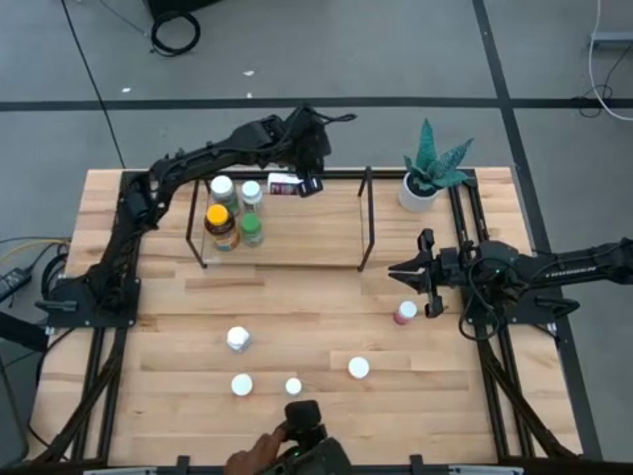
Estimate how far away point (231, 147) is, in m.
0.78
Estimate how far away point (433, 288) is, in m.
0.85
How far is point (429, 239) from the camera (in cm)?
87.1
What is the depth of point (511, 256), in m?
0.79
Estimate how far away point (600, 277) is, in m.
0.86
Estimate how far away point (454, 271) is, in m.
0.79
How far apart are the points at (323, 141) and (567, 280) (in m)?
0.58
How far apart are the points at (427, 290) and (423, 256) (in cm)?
7.0
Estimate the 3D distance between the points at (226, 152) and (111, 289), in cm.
40.2
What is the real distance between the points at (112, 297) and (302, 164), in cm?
51.0
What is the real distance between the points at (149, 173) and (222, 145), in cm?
14.0
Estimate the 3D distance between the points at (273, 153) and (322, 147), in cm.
13.9
